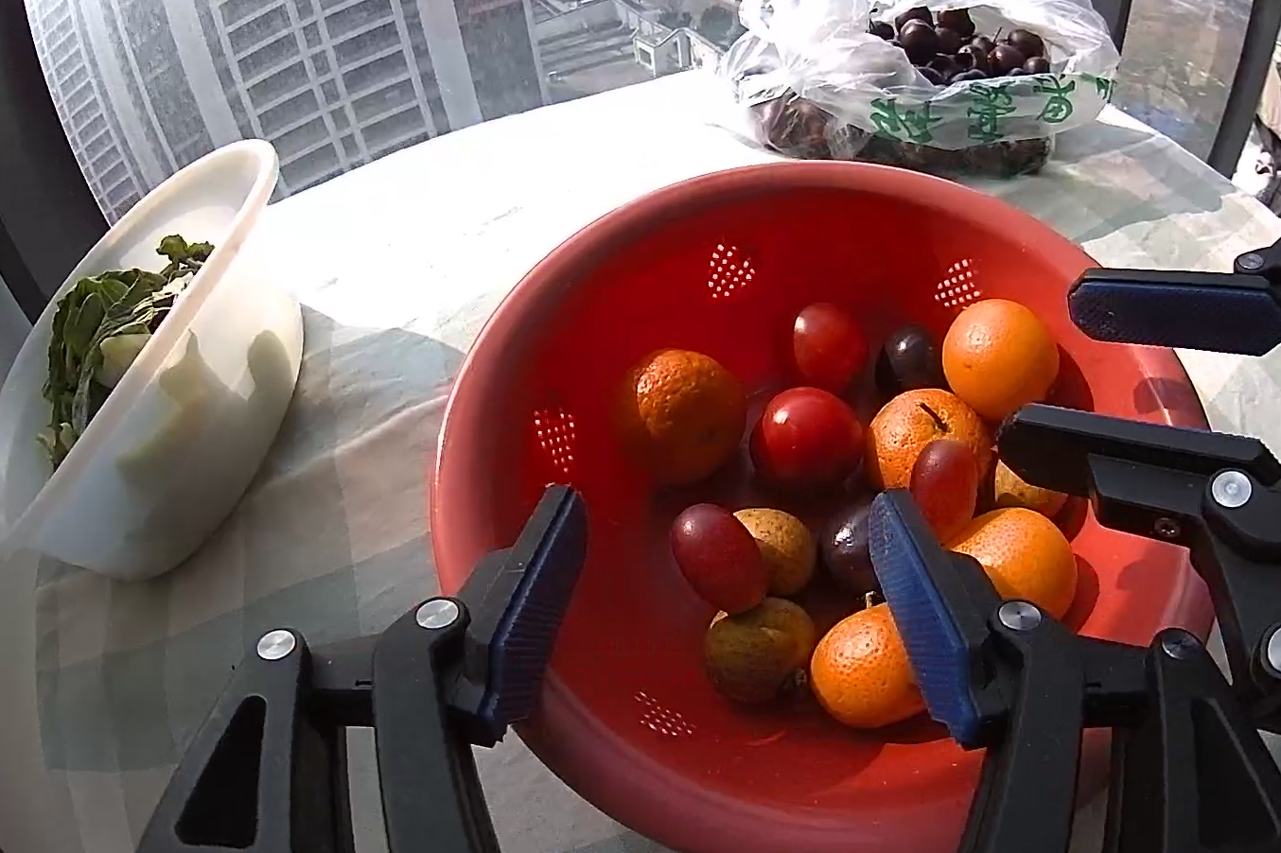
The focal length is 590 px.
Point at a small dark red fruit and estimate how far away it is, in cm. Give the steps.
Location: (826, 336)
Edges: (793, 348), (867, 348)
Size in pixels = 867 - 793 = 74 px
Actual size ≈ 2.4 cm
Distance = focal length × actual size / size in pixels = 590 × 2.4 / 74 = 19.1 cm
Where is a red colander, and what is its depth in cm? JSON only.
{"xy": [710, 263], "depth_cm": 18.9}
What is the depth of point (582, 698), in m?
0.092
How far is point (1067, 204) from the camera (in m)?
0.277
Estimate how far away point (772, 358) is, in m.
0.201
